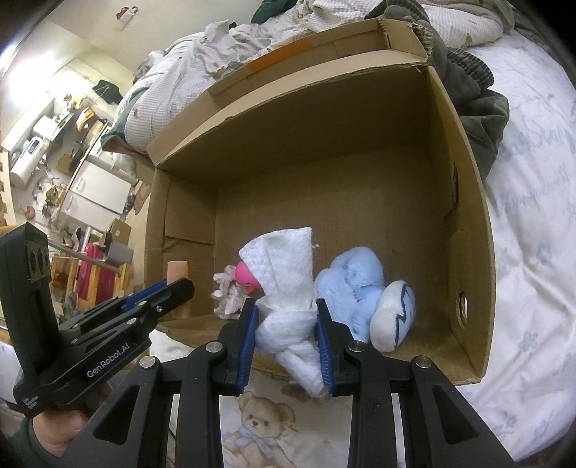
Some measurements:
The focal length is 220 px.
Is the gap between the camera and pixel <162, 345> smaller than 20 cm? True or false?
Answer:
false
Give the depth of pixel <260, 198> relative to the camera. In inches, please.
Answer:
~10.2 in
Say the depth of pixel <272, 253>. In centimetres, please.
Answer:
~11.6 cm
